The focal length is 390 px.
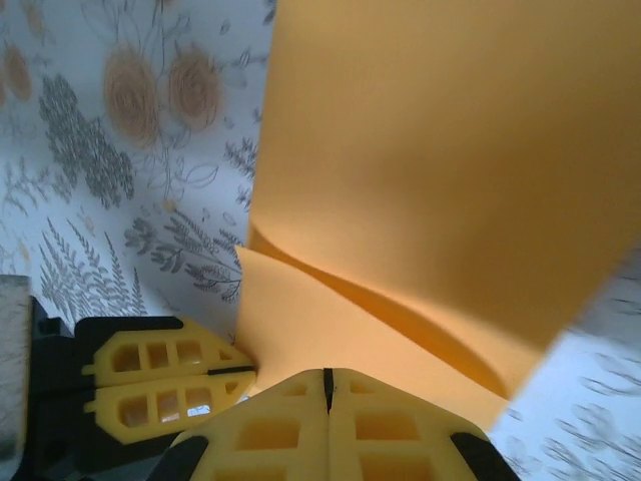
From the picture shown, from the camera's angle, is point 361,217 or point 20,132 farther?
point 20,132

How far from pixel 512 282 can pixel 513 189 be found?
24 millimetres

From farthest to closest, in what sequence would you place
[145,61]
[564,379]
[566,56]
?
1. [145,61]
2. [564,379]
3. [566,56]

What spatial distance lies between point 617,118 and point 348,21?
0.220ft

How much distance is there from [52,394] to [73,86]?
14.3 centimetres

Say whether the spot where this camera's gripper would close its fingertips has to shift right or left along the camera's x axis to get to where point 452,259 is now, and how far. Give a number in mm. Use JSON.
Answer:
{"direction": "right", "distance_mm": 34}

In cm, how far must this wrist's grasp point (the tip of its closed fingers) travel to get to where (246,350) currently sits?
8.7

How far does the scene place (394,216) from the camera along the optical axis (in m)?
0.113

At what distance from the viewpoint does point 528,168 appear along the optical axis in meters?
0.090

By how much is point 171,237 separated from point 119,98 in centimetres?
6.5

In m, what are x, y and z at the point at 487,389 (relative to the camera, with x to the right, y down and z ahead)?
(0.048, 0.044, 0.114)

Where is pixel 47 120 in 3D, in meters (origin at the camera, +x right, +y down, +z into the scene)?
(-0.152, -0.066, 0.213)

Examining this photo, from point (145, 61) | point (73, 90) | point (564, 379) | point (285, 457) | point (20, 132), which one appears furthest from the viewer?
point (20, 132)

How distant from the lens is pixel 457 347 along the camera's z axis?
114 millimetres

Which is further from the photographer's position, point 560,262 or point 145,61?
point 145,61

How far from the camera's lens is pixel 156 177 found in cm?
17.3

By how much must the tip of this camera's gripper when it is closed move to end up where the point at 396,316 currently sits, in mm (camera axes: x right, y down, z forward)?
(21, -12, 29)

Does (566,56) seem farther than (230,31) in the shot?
No

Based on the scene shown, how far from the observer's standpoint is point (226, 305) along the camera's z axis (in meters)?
0.173

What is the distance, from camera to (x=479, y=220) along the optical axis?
0.100m

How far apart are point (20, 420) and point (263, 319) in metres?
0.082

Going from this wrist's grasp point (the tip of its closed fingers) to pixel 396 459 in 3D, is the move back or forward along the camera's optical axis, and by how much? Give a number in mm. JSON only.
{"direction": "back", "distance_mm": 35}

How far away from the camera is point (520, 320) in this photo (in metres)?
0.102

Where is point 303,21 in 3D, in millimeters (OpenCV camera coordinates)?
(-6, -62, 110)

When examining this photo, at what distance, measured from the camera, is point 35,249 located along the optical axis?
0.285 meters

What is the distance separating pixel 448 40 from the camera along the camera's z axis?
0.298ft

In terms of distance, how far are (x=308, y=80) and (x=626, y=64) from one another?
0.076 metres
